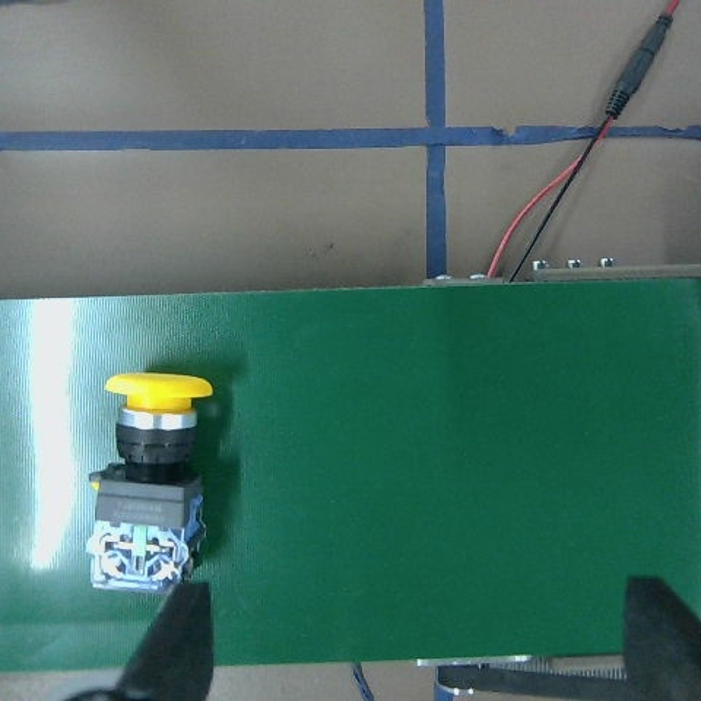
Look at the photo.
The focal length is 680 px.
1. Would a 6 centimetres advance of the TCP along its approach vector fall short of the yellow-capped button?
yes
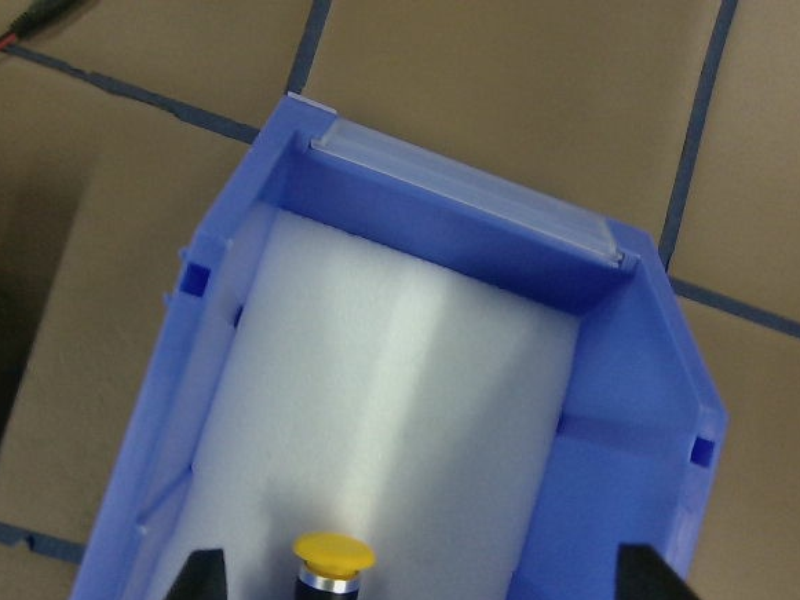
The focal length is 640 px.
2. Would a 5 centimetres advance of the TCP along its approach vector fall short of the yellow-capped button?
yes
